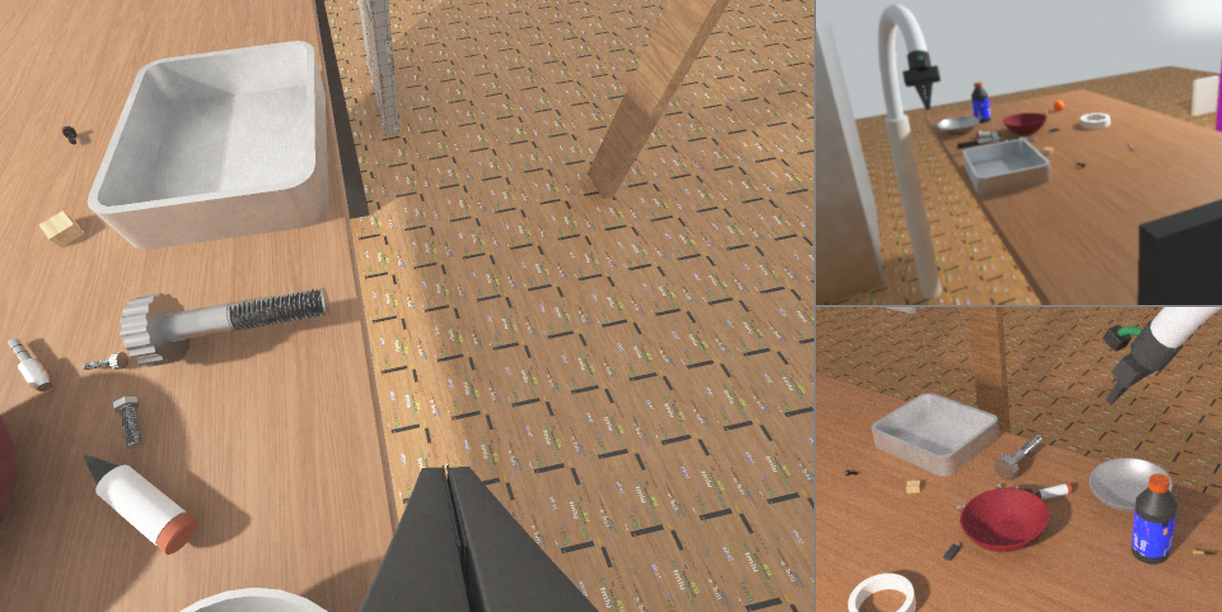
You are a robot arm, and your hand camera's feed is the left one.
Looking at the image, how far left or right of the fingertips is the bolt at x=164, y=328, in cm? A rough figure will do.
left: 17 centimetres
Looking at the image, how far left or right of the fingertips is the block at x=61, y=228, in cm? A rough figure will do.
left: 31 centimetres
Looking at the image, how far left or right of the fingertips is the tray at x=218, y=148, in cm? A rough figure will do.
left: 20 centimetres
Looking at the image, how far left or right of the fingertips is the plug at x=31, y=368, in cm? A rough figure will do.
left: 27 centimetres
